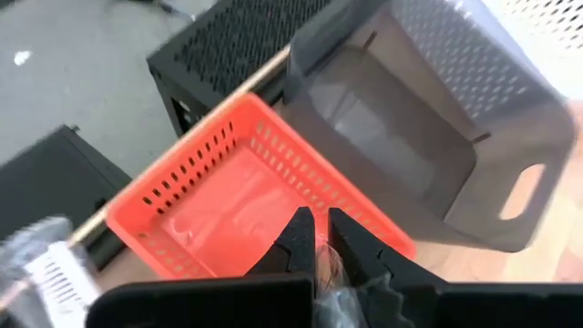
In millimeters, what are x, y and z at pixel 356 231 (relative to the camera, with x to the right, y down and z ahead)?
(18, 18, 84)

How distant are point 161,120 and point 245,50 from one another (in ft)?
1.989

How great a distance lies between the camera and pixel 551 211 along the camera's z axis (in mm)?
289

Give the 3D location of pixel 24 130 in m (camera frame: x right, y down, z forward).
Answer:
(-0.873, -0.118, 0.946)

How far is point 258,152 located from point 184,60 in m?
0.393

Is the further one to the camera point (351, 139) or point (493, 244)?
point (351, 139)

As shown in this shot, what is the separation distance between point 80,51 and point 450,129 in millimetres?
1254

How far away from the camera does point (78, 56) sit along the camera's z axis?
1.044 metres

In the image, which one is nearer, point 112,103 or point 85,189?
point 85,189

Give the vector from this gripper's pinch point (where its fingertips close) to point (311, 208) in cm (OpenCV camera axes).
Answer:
(0.4, 1.4, 12.8)

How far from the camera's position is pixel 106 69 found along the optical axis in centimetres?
105.3

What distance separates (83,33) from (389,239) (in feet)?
4.345

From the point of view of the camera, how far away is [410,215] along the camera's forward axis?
0.218 m

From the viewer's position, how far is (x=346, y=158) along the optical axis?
21.6 cm

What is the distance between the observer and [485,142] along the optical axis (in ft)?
0.923

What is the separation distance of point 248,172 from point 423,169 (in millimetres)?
159

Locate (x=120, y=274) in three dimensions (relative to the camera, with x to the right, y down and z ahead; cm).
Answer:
(-11.5, 7.2, 19.5)

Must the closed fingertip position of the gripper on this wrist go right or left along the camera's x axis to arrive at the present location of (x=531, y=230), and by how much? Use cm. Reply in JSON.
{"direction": "right", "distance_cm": 14.0}

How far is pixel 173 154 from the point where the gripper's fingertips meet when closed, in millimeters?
101

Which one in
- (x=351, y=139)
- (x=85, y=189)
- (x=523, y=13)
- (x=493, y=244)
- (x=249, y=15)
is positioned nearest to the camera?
(x=493, y=244)

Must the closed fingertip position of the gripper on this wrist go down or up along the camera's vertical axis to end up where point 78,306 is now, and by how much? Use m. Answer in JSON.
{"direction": "down", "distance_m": 0.045}

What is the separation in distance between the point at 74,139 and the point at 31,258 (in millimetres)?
486

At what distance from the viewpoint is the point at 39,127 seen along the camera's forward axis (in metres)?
0.958

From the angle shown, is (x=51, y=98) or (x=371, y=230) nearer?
(x=371, y=230)

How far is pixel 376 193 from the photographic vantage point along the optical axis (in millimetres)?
228

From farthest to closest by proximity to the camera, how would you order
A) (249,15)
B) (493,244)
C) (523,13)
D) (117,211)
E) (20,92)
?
(20,92), (249,15), (523,13), (493,244), (117,211)

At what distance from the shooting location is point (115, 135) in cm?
99.8
